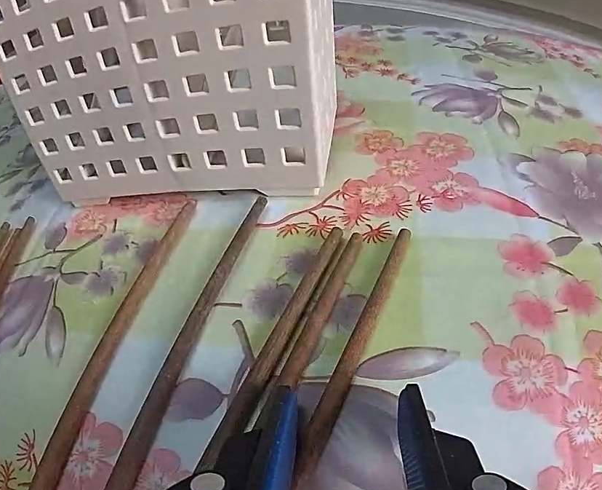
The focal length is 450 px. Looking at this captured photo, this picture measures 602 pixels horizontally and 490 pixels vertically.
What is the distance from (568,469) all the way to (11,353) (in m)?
0.211

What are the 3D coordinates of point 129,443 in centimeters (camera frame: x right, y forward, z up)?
(-5.6, 12.5, -6.0)

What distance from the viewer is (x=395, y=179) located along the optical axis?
0.204 m

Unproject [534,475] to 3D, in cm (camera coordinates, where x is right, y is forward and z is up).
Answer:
(6.6, 10.4, -6.6)

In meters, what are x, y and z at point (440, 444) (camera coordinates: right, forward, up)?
(0.030, 0.087, -0.043)

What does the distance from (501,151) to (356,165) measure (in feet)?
0.253

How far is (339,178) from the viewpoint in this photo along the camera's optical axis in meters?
0.208

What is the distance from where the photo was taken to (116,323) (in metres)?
0.158

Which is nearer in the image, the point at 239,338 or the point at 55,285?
the point at 239,338

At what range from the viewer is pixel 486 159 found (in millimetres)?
210

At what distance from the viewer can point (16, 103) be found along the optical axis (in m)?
0.172

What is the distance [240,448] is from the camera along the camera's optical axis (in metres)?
0.089

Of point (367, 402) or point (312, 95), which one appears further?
point (312, 95)

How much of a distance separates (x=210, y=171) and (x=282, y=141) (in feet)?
0.121

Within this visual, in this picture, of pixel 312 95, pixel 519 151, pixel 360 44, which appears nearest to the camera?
pixel 312 95

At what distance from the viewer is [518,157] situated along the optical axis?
0.209 meters

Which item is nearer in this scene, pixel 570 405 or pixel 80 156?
pixel 570 405

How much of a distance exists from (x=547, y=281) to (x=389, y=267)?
6.2 cm

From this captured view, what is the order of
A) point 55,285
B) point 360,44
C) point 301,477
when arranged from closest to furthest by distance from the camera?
1. point 301,477
2. point 55,285
3. point 360,44

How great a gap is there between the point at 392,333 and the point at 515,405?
47 mm

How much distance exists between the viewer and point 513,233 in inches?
6.77

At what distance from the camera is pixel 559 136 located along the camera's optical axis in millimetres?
222

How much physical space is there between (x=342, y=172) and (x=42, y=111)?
0.479ft
